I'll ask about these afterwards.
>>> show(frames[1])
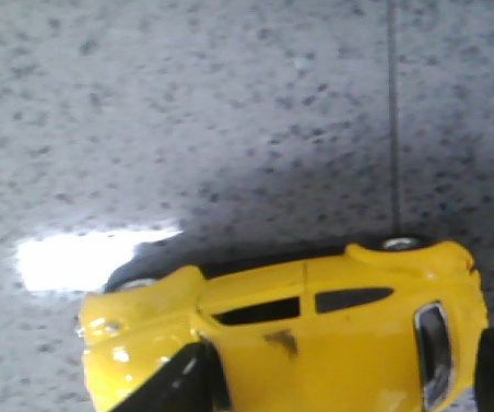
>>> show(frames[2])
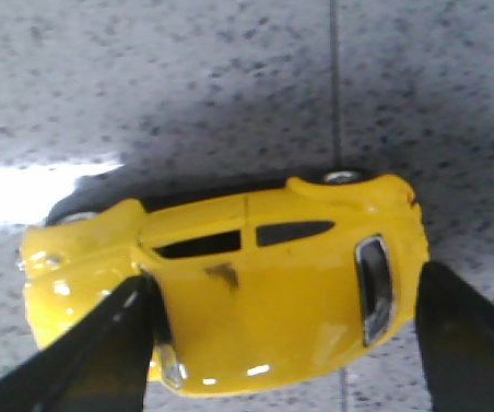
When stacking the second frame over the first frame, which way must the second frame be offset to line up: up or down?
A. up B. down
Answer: B
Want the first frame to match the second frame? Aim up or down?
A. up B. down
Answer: B
